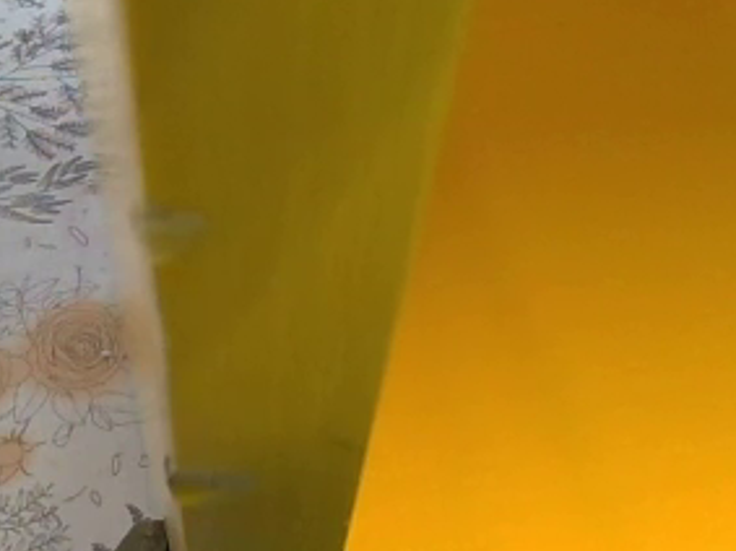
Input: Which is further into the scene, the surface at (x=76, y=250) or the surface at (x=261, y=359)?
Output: The surface at (x=76, y=250).
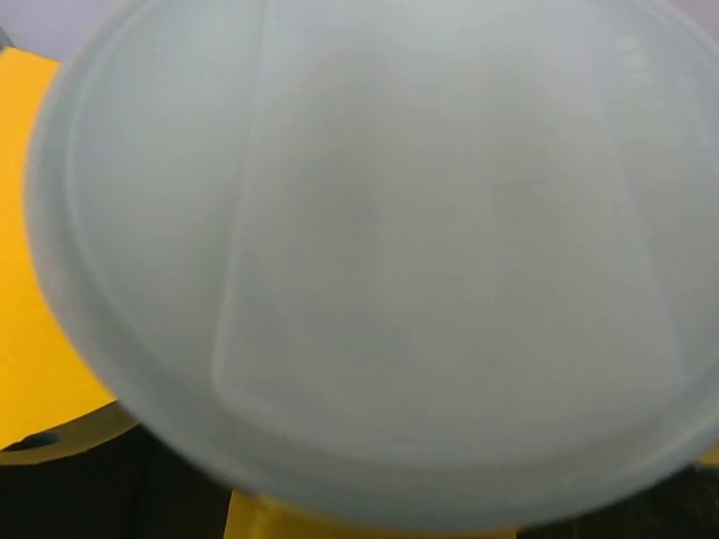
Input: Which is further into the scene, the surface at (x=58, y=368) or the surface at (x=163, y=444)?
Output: The surface at (x=58, y=368).
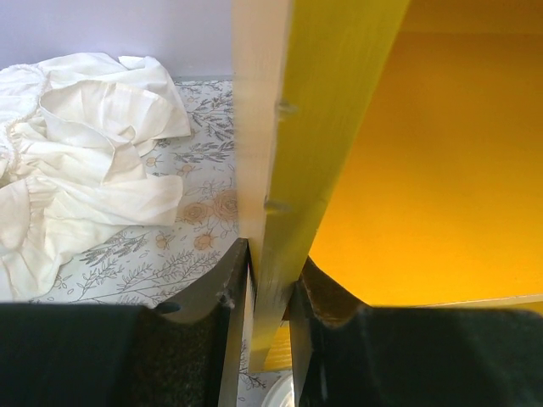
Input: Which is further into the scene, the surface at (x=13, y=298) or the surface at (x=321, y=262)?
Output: The surface at (x=13, y=298).
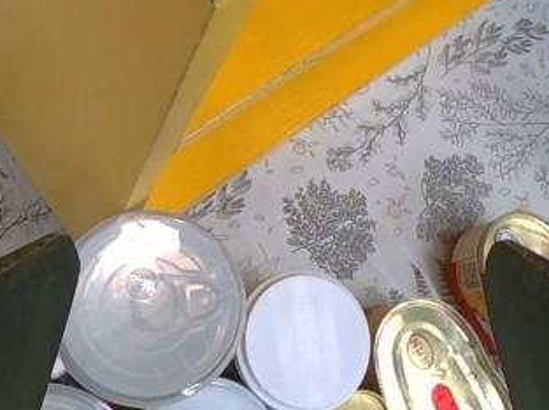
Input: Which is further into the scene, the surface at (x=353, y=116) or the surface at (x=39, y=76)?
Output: The surface at (x=353, y=116).
